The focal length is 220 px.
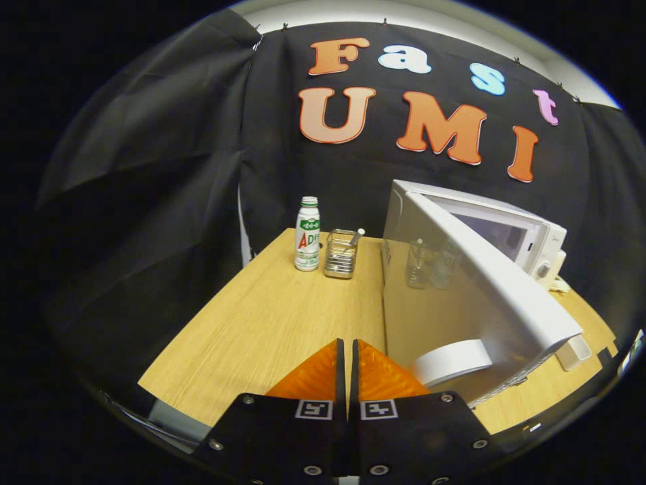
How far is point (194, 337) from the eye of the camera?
0.327m

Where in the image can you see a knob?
(542, 269)

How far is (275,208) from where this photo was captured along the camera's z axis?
0.985 m

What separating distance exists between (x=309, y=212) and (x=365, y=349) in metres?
0.425

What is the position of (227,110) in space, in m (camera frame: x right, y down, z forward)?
(-0.408, -0.616, 0.682)

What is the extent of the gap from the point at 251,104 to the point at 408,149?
2.328 feet

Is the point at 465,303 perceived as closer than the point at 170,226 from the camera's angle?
Yes

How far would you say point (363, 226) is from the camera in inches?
35.87

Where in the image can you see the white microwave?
(515, 232)

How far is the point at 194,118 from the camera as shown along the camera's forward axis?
0.557m

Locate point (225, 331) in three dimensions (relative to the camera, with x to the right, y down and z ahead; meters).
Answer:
(-0.190, 0.186, 0.355)

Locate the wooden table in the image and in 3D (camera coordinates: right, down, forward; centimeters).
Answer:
(260, 330), at (-12.0, 18.3, 36.6)

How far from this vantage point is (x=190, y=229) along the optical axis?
2.374 feet

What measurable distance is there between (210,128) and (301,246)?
2.126ft

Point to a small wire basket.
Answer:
[341, 254]

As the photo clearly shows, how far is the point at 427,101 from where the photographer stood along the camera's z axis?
0.616m

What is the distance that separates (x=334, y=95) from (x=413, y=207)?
750 millimetres

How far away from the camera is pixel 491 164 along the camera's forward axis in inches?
25.91

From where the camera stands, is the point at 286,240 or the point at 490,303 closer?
the point at 490,303

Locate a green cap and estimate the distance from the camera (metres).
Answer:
[310, 201], 0.511 metres

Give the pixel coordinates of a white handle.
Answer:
(455, 360)

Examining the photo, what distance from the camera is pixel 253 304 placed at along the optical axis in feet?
1.440

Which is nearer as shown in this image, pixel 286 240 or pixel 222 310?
pixel 222 310
